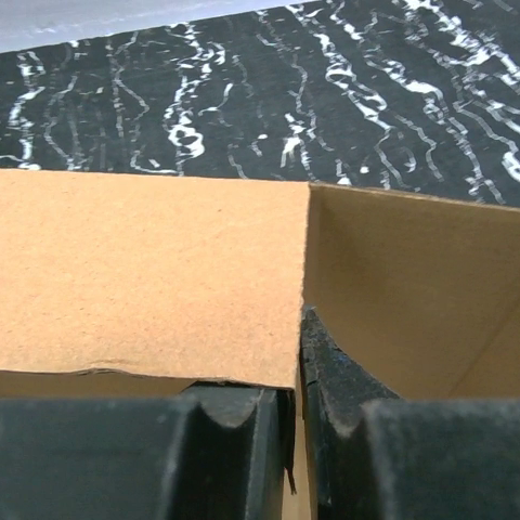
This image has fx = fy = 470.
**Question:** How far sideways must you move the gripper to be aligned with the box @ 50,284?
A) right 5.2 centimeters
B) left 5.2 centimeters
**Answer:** B

